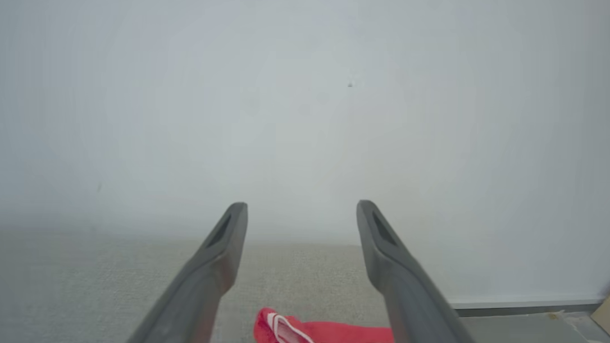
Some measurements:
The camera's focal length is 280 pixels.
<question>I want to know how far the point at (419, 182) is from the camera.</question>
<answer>~0.495 metres</answer>
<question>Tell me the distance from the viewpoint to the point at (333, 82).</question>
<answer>~0.431 metres</answer>
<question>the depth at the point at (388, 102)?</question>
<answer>~0.445 metres</answer>
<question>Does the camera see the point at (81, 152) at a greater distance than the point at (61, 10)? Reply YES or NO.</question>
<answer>YES</answer>
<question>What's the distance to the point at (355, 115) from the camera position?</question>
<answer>~0.450 metres</answer>
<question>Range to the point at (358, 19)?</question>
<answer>~0.402 metres</answer>
